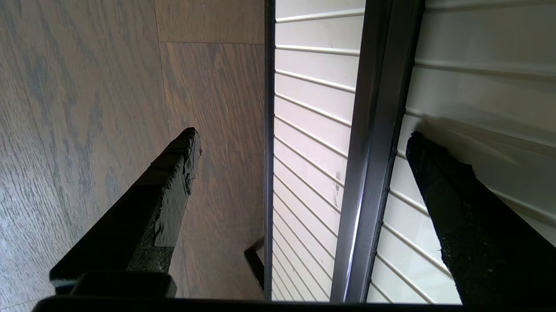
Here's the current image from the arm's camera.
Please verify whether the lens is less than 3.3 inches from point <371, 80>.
No.
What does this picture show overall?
A gripper with dark fingers is held close to a white ridged panel with a dark frame, beside a brown wood-look floor.
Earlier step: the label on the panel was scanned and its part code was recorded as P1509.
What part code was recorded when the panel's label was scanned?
P1509
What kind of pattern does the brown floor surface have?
Wood grain
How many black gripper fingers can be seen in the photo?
There are two black gripper fingers.
